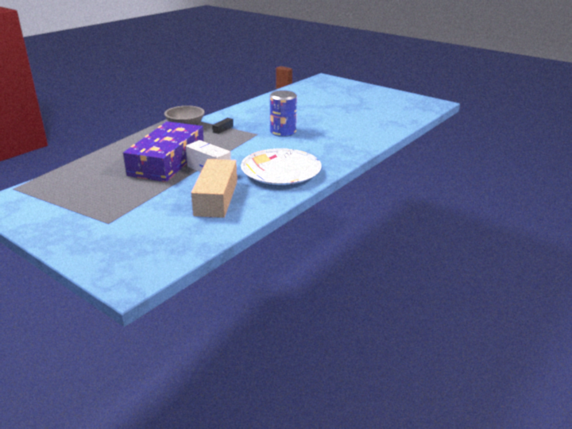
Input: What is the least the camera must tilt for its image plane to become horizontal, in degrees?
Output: 60
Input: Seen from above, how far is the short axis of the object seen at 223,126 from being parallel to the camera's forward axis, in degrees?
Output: 58
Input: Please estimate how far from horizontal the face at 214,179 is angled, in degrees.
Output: 0
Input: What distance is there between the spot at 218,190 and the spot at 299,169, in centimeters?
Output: 27
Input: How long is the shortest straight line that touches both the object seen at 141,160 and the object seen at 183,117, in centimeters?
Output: 7
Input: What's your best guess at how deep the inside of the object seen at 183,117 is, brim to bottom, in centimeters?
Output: 4
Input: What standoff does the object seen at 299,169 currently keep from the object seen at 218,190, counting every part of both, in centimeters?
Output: 2
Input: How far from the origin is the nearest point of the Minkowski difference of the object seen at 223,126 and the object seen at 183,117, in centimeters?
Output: 4
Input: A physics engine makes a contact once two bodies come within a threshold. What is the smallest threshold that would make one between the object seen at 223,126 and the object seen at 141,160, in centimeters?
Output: 10
